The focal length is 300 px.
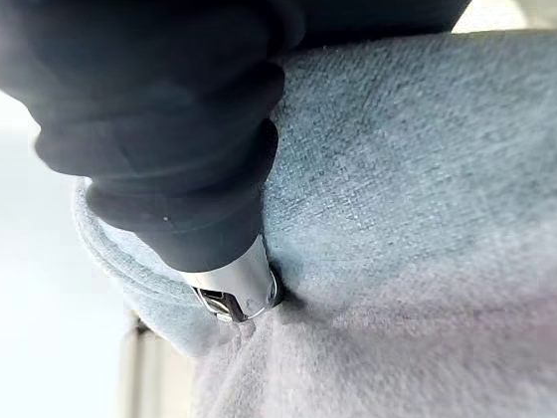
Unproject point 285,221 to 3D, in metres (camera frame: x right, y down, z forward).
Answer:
(0.002, 0.003, 0.077)

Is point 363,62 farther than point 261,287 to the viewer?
No

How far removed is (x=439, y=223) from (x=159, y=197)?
2.30 inches

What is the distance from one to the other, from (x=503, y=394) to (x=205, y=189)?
6.9 centimetres

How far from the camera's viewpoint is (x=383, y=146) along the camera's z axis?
64mm

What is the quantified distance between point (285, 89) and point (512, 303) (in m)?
0.066

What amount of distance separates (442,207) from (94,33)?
0.218 ft

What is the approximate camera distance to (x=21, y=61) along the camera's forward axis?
42 millimetres

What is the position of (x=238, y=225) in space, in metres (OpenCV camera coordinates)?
(-0.009, 0.004, 0.069)

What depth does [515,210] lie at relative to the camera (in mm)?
61

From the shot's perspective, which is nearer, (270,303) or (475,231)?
(475,231)

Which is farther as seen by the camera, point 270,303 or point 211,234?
point 270,303

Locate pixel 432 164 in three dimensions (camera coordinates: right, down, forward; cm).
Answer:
(3.1, -0.9, 6.1)

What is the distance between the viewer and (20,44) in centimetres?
4.1

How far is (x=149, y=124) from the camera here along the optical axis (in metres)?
0.050

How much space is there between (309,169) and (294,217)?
0.50 inches

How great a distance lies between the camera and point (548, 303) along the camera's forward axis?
59 mm

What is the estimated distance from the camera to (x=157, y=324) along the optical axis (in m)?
0.117

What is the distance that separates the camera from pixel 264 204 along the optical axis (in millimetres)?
76

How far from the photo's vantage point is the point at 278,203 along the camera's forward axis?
75 millimetres

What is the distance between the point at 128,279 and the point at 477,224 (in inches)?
4.19

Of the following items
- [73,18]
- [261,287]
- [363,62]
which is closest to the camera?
[73,18]

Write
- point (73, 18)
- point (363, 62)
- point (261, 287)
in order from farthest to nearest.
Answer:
point (261, 287) → point (363, 62) → point (73, 18)
